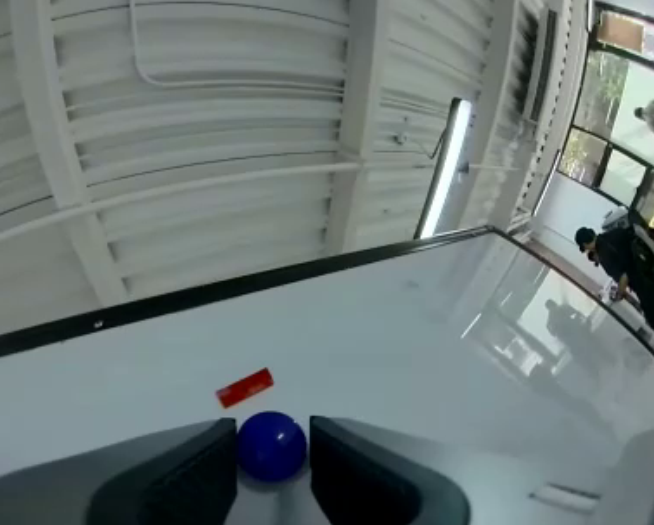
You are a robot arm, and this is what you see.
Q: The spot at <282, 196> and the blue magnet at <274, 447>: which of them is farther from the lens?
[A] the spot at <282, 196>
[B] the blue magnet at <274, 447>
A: A
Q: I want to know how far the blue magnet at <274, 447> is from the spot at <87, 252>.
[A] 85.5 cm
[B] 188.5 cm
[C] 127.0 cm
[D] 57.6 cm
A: C
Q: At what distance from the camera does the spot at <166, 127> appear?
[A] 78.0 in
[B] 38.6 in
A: B
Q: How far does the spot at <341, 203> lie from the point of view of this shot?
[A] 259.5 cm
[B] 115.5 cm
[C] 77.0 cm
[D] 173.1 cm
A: D
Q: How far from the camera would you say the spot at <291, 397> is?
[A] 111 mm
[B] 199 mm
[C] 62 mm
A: A
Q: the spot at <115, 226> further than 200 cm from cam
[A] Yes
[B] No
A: B
